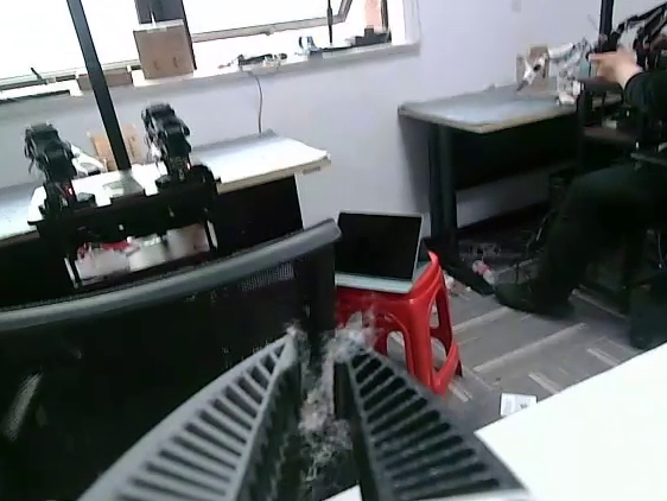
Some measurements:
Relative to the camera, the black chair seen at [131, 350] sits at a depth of 0.521 meters.
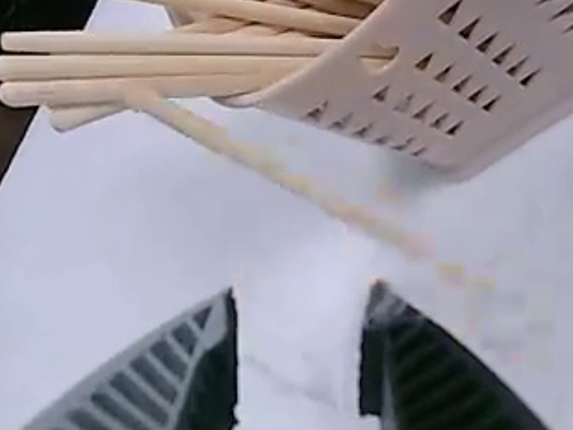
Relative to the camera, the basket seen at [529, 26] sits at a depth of 0.253 meters.
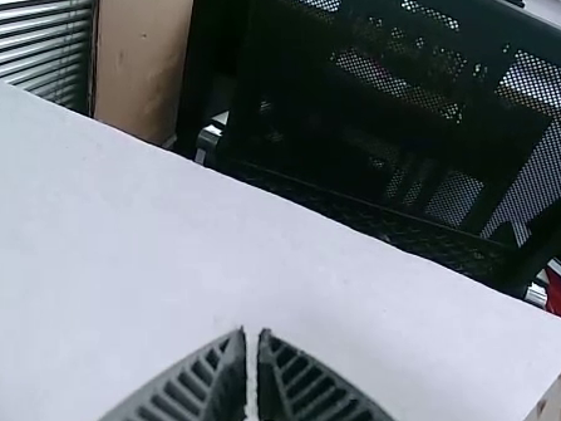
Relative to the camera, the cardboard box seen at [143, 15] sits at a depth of 1.044 meters.
